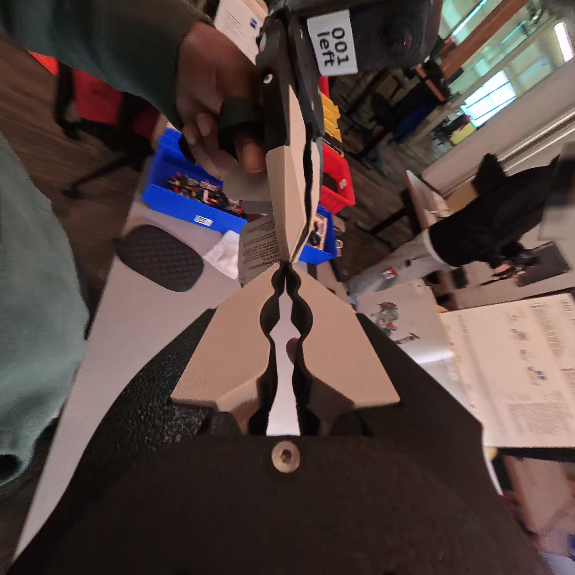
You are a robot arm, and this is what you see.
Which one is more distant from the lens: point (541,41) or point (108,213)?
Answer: point (541,41)
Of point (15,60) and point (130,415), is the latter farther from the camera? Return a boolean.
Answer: false
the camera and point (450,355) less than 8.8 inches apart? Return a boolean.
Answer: false
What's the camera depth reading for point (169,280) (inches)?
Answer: approx. 22.5 inches
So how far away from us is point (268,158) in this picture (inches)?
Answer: approx. 5.5 inches
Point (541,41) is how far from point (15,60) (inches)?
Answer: approx. 258.4 inches
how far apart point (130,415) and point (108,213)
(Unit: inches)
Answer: approx. 61.6 inches
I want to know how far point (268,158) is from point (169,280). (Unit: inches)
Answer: approx. 20.1 inches
